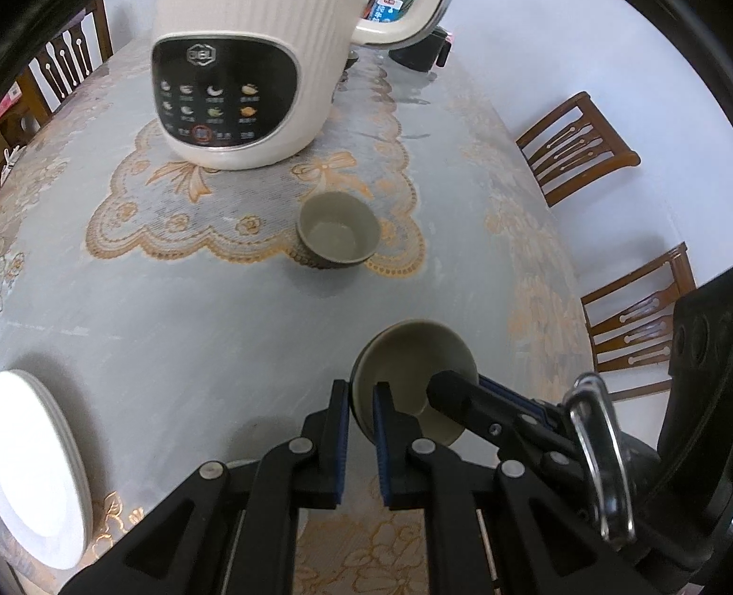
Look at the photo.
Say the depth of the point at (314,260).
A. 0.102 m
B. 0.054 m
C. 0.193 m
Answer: C
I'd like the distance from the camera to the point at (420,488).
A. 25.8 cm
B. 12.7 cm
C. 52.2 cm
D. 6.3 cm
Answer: D
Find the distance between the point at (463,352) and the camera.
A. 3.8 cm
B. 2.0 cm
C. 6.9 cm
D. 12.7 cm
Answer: D
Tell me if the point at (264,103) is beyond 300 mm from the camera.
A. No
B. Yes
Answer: A
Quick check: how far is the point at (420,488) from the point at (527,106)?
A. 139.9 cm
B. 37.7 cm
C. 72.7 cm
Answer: A
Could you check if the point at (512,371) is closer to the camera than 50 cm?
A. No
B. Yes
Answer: B
